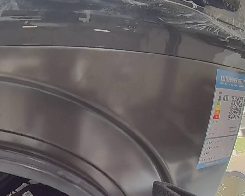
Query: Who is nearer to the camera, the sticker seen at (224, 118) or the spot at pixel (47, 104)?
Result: the spot at pixel (47, 104)
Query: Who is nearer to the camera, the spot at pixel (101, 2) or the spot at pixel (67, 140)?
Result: the spot at pixel (101, 2)
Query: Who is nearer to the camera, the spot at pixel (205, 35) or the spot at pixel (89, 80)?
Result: the spot at pixel (89, 80)
